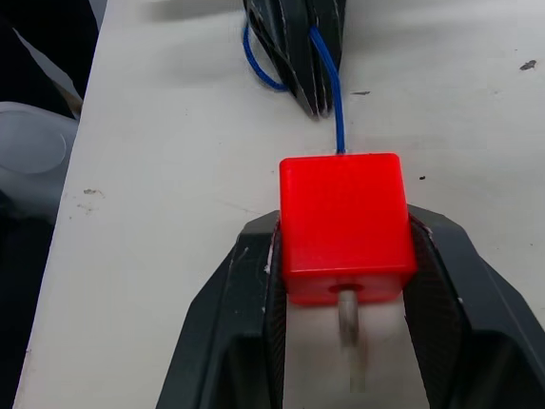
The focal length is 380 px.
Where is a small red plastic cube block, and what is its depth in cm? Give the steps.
Pixel: (345, 223)
Edges: (344, 155), (349, 288)
Size in pixels = √((349 - 344)² + (288 - 155)²) = 133 px
True size ≈ 3.0 cm
Depth = focal length · true size / size in pixels = 380 · 3.0 / 133 = 8.6 cm
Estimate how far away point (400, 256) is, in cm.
7.6
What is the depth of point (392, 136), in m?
0.118
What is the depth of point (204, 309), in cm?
6.3
